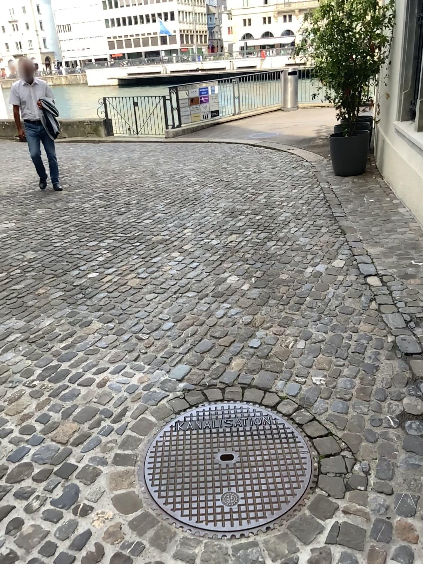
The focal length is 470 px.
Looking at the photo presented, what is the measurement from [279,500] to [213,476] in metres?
0.28

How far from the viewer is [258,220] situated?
493cm

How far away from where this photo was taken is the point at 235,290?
11.2 ft

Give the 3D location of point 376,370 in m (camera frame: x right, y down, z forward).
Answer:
(0.87, 0.49, 2.44)

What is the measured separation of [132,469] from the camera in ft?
6.29

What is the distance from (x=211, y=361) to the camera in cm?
261

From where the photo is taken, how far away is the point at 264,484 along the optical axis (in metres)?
1.81

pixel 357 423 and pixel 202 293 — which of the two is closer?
pixel 357 423

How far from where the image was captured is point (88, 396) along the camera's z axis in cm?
237

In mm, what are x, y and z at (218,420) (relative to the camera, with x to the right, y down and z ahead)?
(35, 669, 2160)

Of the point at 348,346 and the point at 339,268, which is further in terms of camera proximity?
the point at 339,268

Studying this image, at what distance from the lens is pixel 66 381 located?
98.6 inches

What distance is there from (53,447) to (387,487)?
54.7 inches

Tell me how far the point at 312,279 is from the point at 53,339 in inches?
74.5

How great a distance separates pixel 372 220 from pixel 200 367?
9.65 feet

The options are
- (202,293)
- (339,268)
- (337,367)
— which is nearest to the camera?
(337,367)

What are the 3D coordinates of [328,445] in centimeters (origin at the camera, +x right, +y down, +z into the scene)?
(50, 71, 198)

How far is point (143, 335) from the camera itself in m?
2.90

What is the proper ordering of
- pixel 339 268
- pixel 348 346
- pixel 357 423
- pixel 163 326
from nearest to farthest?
1. pixel 357 423
2. pixel 348 346
3. pixel 163 326
4. pixel 339 268

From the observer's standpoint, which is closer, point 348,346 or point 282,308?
point 348,346

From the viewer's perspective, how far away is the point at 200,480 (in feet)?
6.08

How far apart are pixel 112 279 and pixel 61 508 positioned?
7.08 feet

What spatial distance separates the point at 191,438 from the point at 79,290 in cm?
186
